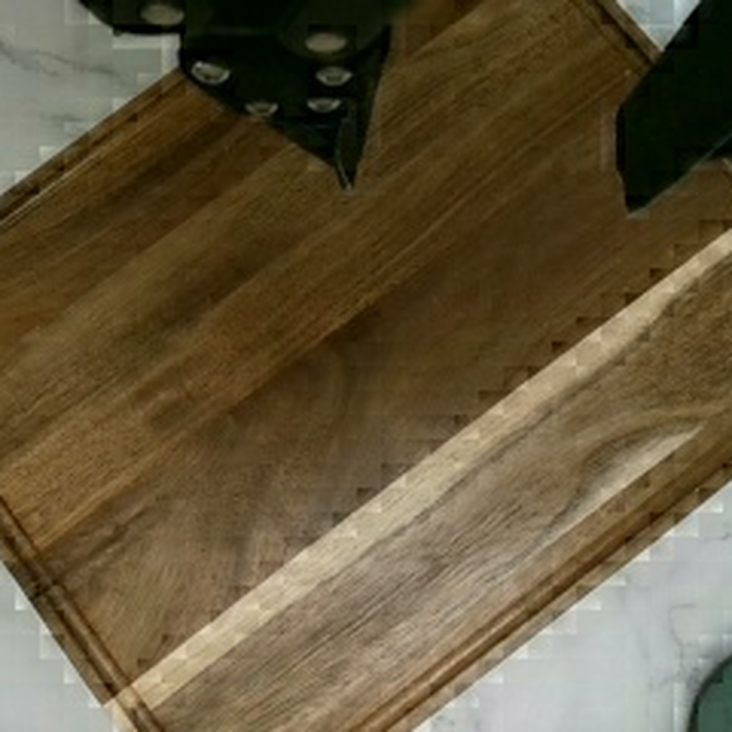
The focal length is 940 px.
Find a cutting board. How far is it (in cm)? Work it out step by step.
Location: (321, 419)
Endpoints: (172, 77), (563, 607)
Apparent size = √((563 − 172)² + (607 − 77)²) = 659 px
Actual size ≈ 31.7 cm
Depth = focal length × actual size ÷ apparent size = 940 × 31.7 ÷ 659 = 45.2 cm
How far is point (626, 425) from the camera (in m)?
0.43
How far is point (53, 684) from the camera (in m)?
0.43
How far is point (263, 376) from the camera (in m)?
0.44
